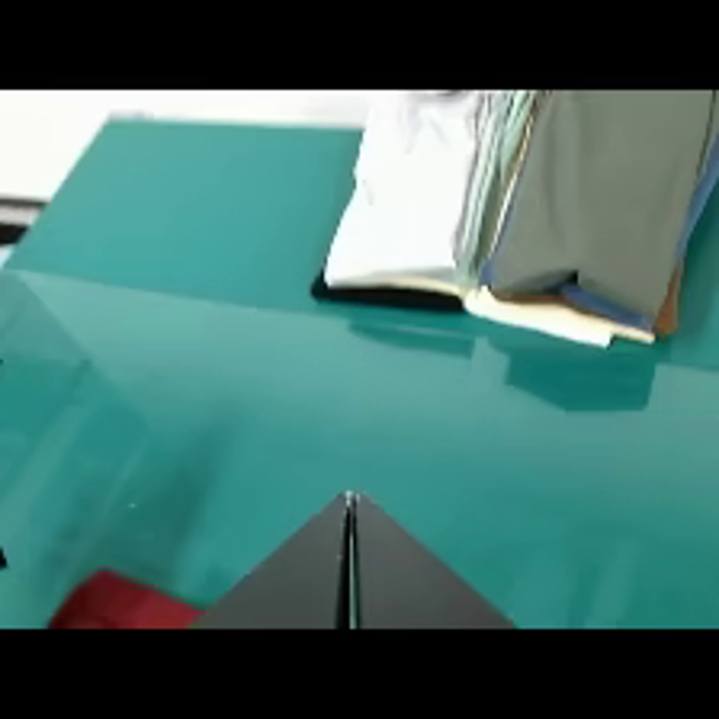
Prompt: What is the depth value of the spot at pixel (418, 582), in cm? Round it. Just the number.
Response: 12

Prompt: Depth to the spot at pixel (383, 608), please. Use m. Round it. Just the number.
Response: 0.11

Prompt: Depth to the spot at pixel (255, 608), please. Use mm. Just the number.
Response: 111

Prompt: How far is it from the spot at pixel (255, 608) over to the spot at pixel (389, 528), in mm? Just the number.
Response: 42

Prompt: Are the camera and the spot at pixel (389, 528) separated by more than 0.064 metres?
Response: Yes.

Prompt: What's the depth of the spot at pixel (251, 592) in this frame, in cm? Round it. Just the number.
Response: 12

